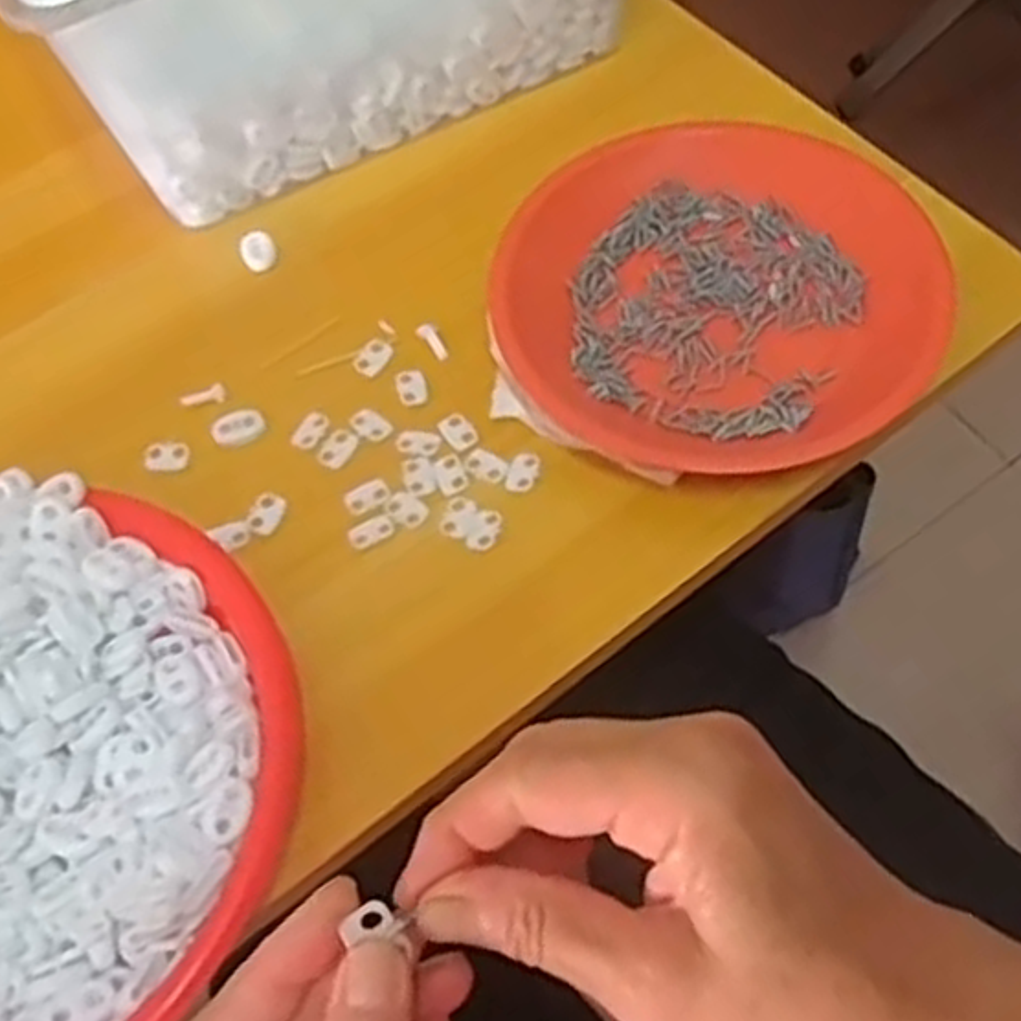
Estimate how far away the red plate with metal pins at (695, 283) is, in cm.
54.5
